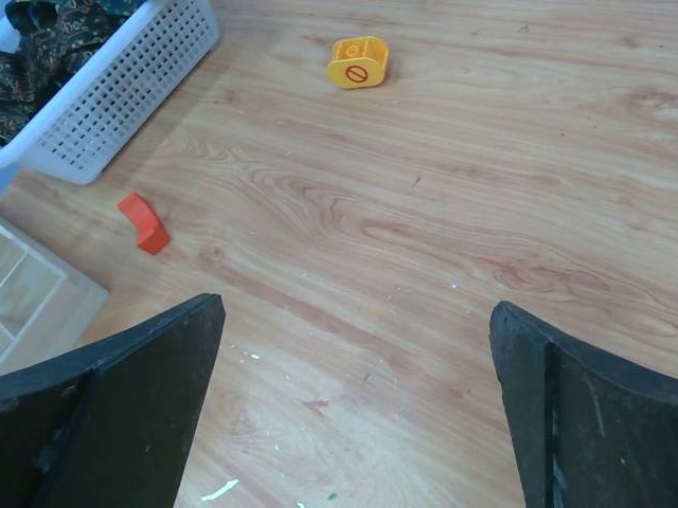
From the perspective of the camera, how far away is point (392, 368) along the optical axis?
352 mm

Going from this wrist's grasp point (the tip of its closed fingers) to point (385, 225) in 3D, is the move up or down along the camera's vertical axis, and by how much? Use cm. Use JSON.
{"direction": "up", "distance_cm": 4.3}

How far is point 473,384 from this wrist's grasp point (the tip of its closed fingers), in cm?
21.2

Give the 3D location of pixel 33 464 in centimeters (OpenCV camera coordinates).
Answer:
(-4.6, 3.2, 7.1)

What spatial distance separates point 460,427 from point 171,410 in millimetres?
251

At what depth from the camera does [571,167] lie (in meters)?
0.36

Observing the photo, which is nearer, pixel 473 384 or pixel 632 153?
pixel 473 384

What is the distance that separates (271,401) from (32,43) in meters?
0.55

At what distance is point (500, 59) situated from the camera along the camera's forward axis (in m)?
0.44

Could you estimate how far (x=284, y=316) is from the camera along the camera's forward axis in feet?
1.34

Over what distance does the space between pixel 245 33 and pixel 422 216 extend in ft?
1.33

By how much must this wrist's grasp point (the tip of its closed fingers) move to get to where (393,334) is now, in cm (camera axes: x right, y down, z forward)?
(3.9, 4.8, 21.3)

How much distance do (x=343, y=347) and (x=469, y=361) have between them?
4.04 inches

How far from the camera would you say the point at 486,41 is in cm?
46.0

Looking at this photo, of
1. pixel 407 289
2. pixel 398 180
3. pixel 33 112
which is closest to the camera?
pixel 407 289

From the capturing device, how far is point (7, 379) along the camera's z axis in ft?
0.29

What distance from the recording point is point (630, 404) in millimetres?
64

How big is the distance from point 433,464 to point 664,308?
193 millimetres

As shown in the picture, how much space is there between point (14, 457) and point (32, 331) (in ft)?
1.50

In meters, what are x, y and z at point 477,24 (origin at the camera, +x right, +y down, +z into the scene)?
(0.149, -0.246, 0.474)

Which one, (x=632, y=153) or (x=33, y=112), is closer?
(x=632, y=153)

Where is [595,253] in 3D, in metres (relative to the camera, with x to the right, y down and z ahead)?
(0.194, 0.000, 0.329)

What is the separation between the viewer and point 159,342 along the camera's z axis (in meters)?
0.11

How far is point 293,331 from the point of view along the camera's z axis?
0.40 meters

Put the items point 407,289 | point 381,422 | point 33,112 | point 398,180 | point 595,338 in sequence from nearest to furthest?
point 595,338
point 381,422
point 407,289
point 398,180
point 33,112

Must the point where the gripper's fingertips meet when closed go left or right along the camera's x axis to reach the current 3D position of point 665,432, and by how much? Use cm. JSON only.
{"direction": "right", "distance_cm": 3.8}

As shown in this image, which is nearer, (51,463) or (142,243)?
(51,463)
